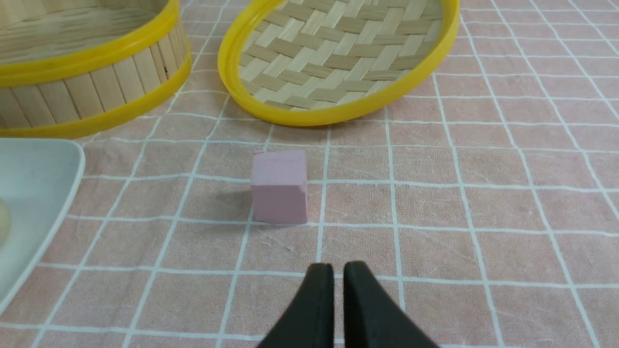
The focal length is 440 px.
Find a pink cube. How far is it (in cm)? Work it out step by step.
Location: (278, 167)
Edge pixels: (279, 151), (279, 224)
Apparent size = 224 - 151 = 73 px
Real size ~ 4.8 cm
Depth = focal length * real size / apparent size = 440 * 4.8 / 73 = 28.9 cm
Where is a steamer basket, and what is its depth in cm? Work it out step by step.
Location: (323, 58)
Edge pixels: (218, 63), (439, 63)
Apparent size = 439 - 218 = 221 px
Real size ~ 20.6 cm
Depth = focal length * real size / apparent size = 440 * 20.6 / 221 = 41.0 cm
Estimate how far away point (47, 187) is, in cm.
30.8
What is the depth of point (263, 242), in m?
0.279
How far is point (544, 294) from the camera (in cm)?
24.8
